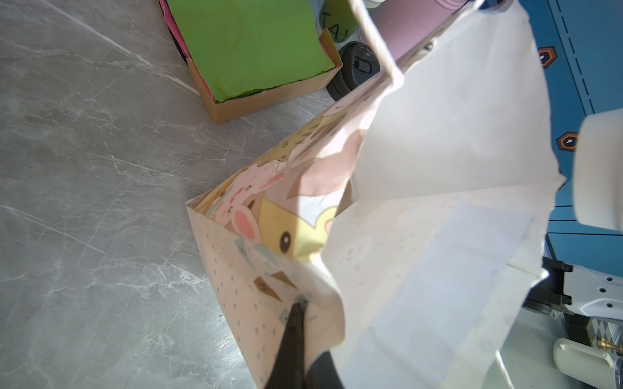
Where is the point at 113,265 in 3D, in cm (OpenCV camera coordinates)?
(-22.0, 8.0, 25.1)

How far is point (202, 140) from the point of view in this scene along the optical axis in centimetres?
30.3

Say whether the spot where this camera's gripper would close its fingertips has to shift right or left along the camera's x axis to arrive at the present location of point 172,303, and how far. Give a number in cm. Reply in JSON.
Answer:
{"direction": "left", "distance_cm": 16.2}

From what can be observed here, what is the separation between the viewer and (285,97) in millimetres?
340

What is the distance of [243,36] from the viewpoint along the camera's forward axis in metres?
0.294

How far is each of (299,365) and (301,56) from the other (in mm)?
353

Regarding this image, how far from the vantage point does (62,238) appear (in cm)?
23.7

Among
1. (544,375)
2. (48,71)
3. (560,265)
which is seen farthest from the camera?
(544,375)

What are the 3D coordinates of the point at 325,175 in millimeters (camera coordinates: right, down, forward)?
(7, -5, 77)

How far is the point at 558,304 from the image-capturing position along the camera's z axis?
0.340m

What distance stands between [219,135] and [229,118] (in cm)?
2.7

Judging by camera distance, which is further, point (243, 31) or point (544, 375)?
point (544, 375)

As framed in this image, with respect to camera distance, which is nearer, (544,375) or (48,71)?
(48,71)

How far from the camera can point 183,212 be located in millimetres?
283

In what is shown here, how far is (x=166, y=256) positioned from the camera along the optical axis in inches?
10.66

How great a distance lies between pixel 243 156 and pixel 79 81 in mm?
202

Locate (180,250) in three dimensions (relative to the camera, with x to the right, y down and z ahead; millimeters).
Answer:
(-157, 71, 278)

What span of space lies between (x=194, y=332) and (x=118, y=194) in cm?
18.3

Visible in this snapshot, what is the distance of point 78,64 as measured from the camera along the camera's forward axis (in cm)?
26.0

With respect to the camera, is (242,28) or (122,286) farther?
(242,28)

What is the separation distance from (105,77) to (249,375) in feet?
1.316

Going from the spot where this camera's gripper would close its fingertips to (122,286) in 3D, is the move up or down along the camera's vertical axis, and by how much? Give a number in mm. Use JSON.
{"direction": "down", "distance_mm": 52}

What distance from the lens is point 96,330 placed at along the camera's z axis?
0.783 feet

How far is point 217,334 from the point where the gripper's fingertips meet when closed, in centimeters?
25.0

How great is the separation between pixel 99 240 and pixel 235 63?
0.254 m

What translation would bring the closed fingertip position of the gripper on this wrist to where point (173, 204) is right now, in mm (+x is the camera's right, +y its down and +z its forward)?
(-168, -35, 185)

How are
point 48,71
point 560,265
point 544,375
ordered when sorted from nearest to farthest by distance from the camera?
1. point 48,71
2. point 560,265
3. point 544,375
